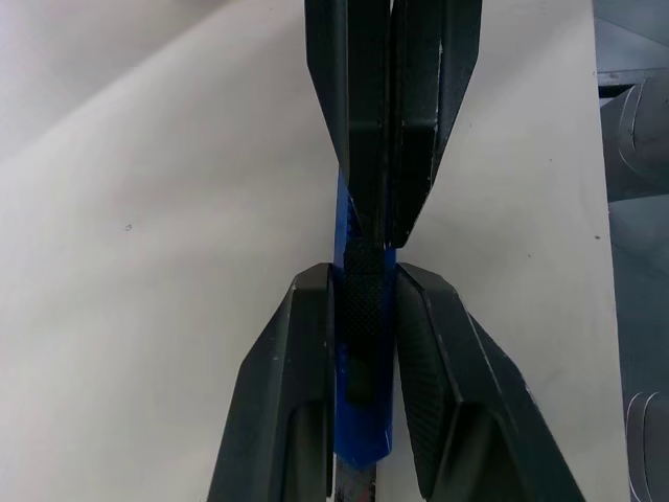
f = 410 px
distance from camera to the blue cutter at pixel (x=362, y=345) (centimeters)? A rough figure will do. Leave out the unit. 9
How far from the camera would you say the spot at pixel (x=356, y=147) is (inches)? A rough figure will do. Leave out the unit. 3
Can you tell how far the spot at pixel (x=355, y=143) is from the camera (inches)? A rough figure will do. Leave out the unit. 3
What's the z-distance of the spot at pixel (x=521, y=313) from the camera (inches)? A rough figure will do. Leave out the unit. 4
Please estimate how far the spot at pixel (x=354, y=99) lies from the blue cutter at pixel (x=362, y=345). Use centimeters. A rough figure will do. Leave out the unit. 5
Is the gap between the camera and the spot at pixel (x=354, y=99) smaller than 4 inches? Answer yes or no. yes
